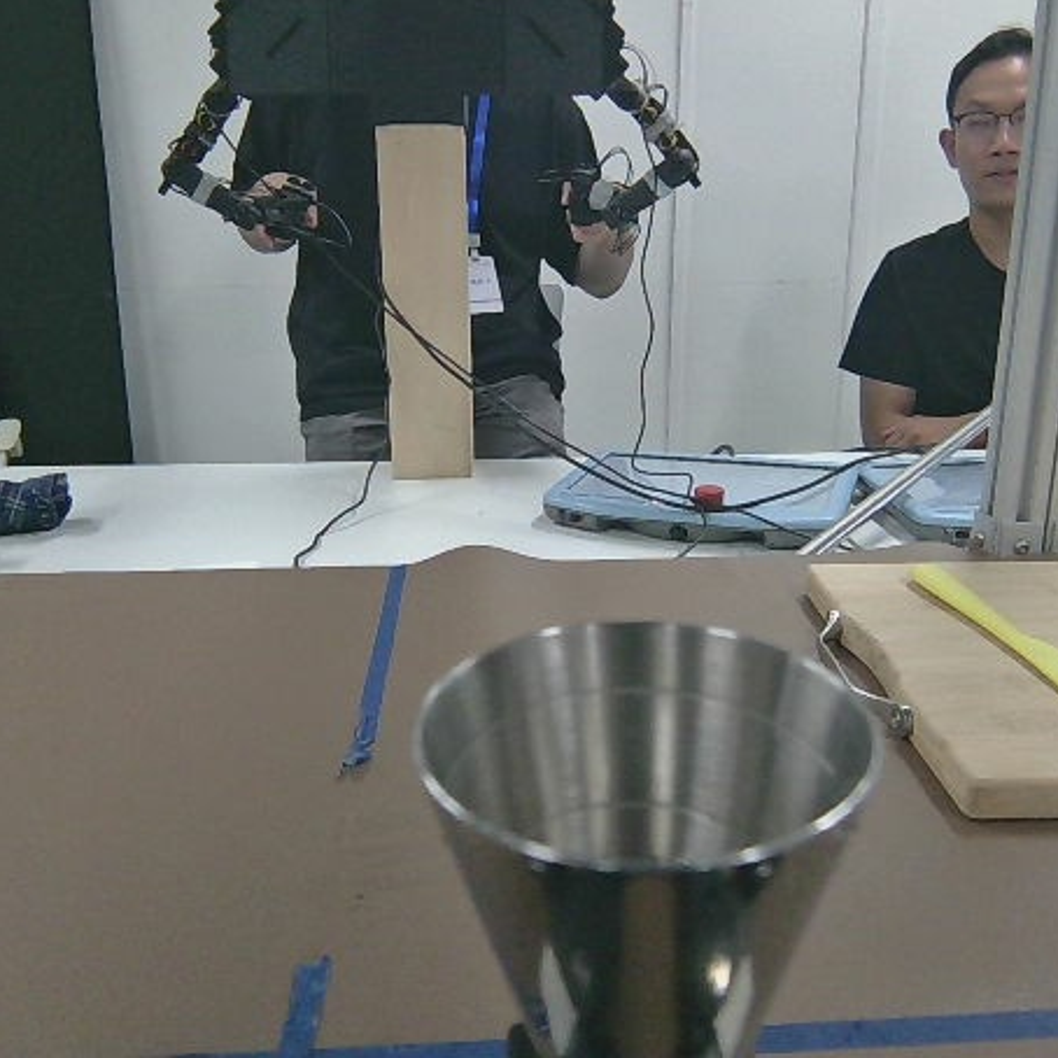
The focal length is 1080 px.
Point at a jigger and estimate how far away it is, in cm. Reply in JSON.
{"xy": [646, 788], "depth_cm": 14.4}
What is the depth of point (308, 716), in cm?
48.2
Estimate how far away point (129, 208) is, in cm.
235.3
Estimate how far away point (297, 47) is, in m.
1.142
